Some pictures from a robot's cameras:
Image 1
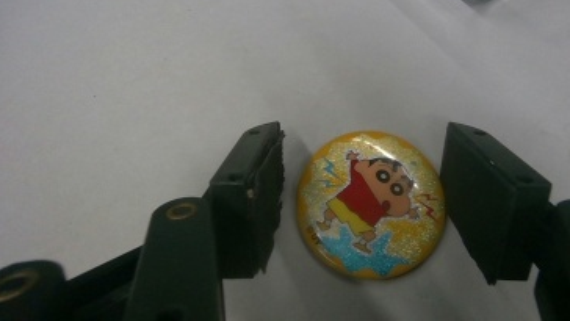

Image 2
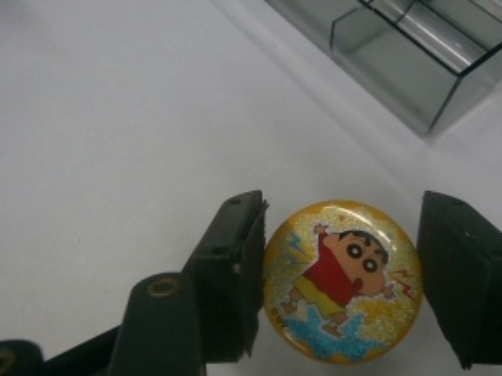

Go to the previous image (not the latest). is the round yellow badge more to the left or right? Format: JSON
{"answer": "right"}
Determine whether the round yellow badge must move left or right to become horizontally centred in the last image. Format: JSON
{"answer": "left"}
